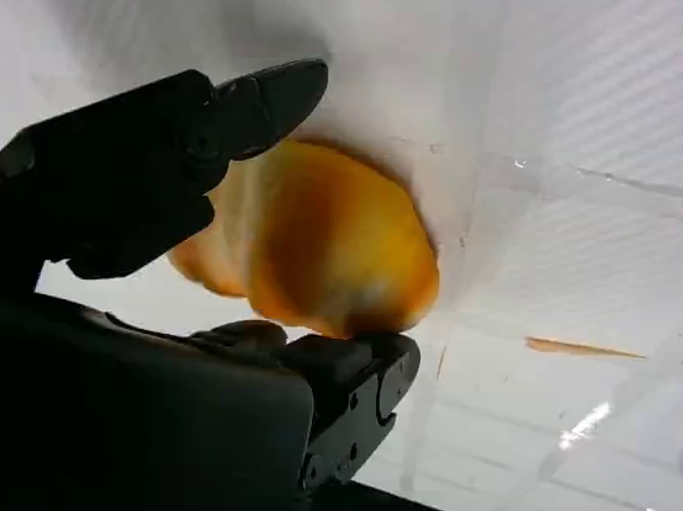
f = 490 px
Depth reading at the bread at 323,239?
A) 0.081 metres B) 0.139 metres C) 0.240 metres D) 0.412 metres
B
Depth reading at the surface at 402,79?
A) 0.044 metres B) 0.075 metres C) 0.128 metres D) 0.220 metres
C
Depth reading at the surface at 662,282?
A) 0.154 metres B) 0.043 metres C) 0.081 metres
A
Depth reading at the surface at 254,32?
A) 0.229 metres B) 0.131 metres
B
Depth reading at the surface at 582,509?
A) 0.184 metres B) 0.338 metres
B
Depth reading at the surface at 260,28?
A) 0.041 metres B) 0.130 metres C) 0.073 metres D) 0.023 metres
B
